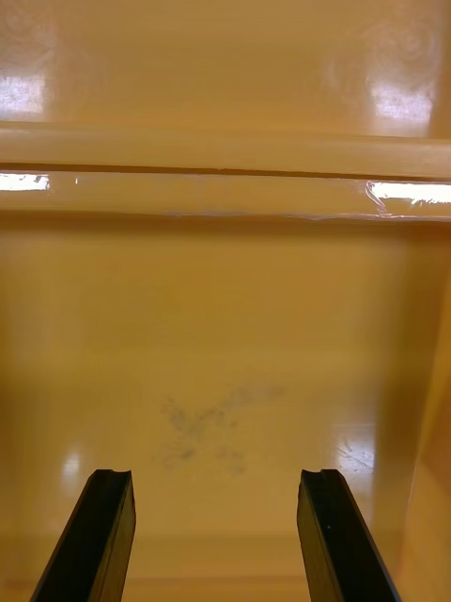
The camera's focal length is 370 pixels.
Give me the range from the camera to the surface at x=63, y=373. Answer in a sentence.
Relative to the camera, the surface at x=63, y=373 sits at a depth of 9.2 inches.
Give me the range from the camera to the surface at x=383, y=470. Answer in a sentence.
Relative to the camera, the surface at x=383, y=470 sits at a depth of 10.3 inches.
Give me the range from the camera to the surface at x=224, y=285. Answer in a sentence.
Relative to the camera, the surface at x=224, y=285 sits at a depth of 8.9 inches.
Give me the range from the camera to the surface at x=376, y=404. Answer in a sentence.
Relative to the camera, the surface at x=376, y=404 sits at a depth of 9.8 inches.
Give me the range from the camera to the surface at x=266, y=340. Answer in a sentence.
Relative to the camera, the surface at x=266, y=340 sits at a depth of 9.2 inches.
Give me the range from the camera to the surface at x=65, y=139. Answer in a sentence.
Relative to the camera, the surface at x=65, y=139 sits at a depth of 5.6 inches.
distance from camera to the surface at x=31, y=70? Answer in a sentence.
The photo places the surface at x=31, y=70 at a depth of 7.6 inches.
